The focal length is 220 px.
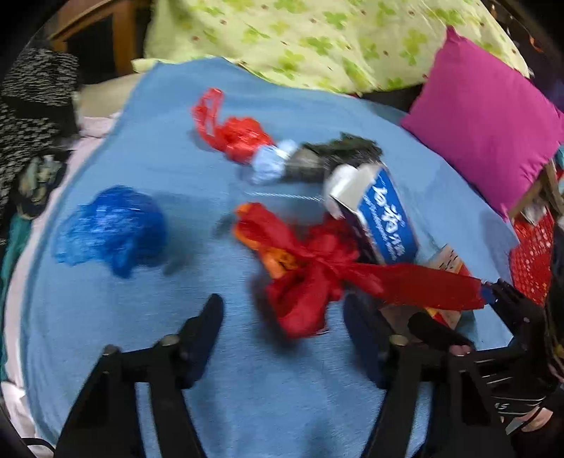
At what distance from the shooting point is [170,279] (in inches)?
6.15

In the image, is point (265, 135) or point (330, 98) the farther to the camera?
point (330, 98)

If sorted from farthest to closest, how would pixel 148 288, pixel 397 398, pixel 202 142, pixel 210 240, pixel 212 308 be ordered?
pixel 202 142 → pixel 210 240 → pixel 148 288 → pixel 212 308 → pixel 397 398

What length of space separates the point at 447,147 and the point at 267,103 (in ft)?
1.346

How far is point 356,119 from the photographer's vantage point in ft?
1.320

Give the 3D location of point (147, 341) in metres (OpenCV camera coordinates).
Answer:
(-0.098, 0.073, 0.125)

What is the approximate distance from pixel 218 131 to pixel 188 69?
0.344m

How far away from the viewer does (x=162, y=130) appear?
290mm

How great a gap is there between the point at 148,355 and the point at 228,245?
0.124 m

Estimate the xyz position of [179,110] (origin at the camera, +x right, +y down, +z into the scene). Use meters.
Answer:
(-0.201, -0.260, 0.335)

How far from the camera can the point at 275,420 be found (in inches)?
4.14

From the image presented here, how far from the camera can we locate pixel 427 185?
0.951 ft

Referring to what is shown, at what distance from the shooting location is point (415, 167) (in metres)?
0.316

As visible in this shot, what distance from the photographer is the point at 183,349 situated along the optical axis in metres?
0.070

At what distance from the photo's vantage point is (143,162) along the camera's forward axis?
0.238 meters

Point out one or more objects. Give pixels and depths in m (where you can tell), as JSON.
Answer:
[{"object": "red knotted bag", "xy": [306, 285]}, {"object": "blue bag", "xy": [112, 229], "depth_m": 0.116}, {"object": "orange wrapper", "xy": [274, 260], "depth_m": 0.149}, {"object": "green clover quilt", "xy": [317, 38]}, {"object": "magenta pillow", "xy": [486, 116]}, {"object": "blue blanket", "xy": [148, 116], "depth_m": 0.322}]

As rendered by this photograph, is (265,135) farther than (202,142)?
No

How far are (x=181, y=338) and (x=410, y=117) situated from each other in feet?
2.039
